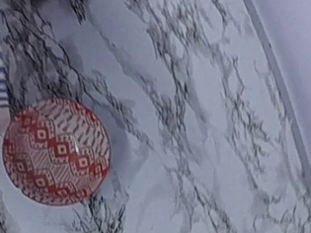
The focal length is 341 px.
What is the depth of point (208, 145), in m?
0.488
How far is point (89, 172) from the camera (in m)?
0.390
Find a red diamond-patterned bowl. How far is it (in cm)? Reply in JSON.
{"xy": [56, 150], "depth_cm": 40.1}
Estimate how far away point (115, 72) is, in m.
0.463
